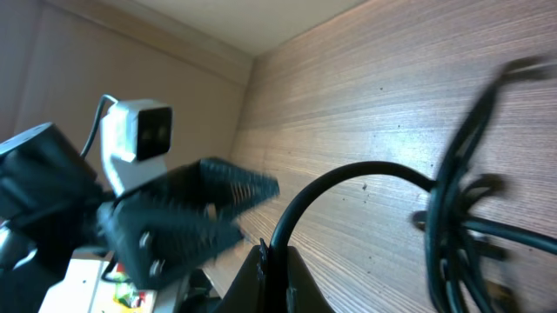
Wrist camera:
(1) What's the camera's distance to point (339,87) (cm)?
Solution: I'd estimate 59.3 cm.
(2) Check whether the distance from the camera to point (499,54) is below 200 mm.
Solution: no
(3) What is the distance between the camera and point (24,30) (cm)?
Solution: The camera is 74.6 cm from point (24,30).
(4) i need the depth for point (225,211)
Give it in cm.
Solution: That's 27.1 cm.
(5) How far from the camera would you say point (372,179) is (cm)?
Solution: Depth: 46.8 cm.
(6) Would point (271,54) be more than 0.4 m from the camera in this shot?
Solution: yes
